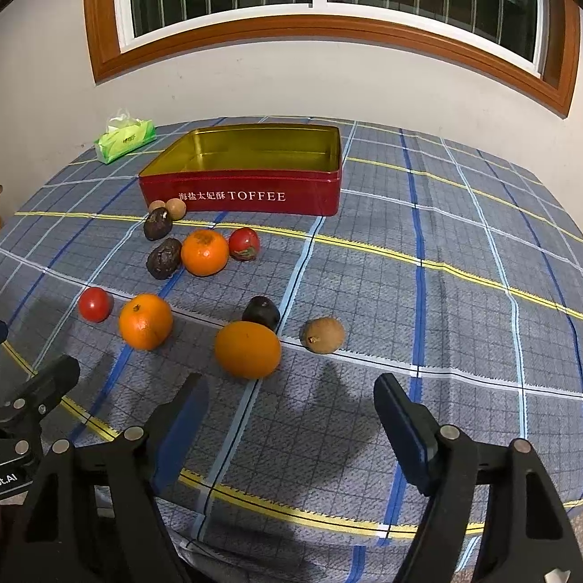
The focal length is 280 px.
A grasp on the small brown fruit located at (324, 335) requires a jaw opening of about 2.8 centimeters.
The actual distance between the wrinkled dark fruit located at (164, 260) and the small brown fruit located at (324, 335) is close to 14.3 centimeters.
